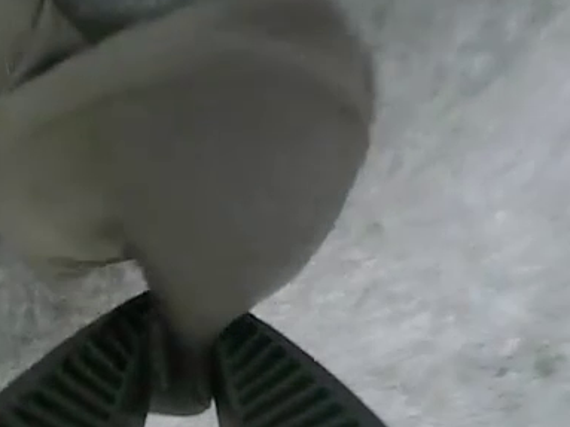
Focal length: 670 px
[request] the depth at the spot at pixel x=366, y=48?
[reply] 0.22 m
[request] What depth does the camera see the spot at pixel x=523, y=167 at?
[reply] 0.25 m
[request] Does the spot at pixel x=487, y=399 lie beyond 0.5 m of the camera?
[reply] no
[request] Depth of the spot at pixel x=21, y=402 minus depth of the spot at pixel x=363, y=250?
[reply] -0.16 m
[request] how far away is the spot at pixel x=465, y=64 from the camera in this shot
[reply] 0.23 m
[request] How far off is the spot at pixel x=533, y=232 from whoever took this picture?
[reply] 0.26 m
